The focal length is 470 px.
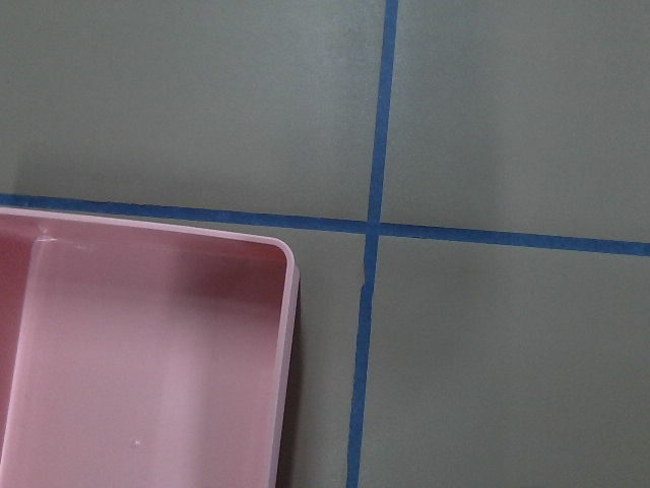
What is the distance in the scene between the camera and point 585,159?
36.7 cm

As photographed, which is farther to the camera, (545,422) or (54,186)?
(54,186)

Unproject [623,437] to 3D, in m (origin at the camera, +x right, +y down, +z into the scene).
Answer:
(0.223, 0.147, 0.351)

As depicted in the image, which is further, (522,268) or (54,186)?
(54,186)

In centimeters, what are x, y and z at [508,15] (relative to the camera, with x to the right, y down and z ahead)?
(14.7, -18.3, 37.9)

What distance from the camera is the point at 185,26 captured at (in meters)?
0.397

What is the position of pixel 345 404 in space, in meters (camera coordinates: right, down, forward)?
(0.015, 0.126, 0.366)

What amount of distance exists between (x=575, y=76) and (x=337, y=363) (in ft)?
0.968

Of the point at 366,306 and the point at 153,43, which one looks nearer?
the point at 366,306

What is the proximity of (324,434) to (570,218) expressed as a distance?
0.255 meters

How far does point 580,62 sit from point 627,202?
11.7 centimetres

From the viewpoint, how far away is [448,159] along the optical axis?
14.73 inches

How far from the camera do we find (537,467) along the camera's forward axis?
0.353 meters

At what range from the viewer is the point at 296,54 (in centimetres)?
38.9

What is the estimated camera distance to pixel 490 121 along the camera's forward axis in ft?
1.227

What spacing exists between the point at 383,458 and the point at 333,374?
73mm

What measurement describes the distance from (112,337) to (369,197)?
0.236m

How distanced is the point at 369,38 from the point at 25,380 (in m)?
0.396

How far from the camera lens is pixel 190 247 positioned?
37.2 cm

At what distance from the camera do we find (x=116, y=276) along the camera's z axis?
383 mm

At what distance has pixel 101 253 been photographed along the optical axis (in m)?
0.385
